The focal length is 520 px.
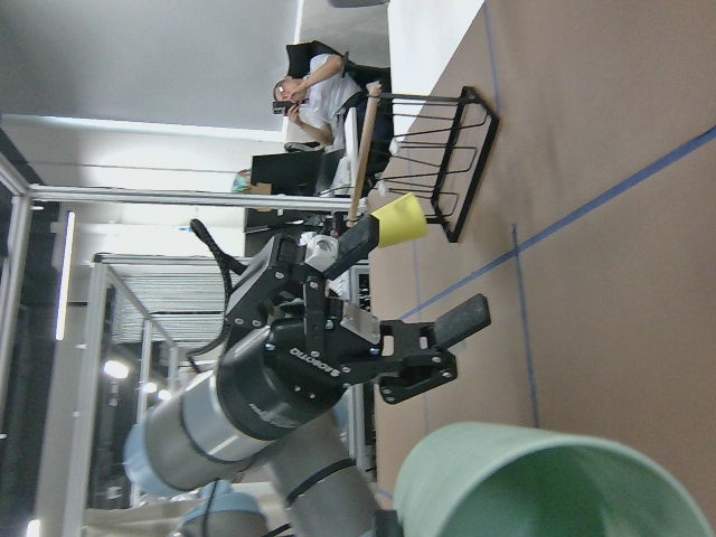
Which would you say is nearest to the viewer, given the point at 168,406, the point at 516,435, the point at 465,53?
the point at 516,435

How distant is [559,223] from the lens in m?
0.524

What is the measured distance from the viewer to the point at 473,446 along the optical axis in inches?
7.67

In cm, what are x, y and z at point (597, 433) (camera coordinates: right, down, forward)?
(21.1, 14.7, 45.6)

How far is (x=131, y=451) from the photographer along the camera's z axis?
0.382 meters

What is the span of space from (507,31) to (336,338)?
0.491 metres

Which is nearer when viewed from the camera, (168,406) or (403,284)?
(168,406)

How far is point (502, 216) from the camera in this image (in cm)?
62.2

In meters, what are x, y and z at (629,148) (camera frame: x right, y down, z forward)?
(0.231, -0.102, 0.443)

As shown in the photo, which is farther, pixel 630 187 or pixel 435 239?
pixel 435 239

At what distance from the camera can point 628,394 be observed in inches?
16.81

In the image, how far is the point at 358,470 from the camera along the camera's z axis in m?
0.428

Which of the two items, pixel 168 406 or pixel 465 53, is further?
pixel 465 53

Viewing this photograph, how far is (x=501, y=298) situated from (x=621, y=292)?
180mm

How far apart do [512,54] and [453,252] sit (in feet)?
0.870

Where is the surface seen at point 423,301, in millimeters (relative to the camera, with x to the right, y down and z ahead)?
(101, 55, 820)

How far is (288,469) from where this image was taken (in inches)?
15.97

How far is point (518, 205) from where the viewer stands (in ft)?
1.948

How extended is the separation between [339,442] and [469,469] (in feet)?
0.876

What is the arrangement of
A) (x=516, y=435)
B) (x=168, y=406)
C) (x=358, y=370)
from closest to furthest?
(x=516, y=435) < (x=358, y=370) < (x=168, y=406)

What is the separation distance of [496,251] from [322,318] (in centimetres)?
35.5

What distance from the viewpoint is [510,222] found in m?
0.606

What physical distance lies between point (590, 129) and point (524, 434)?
1.269 ft
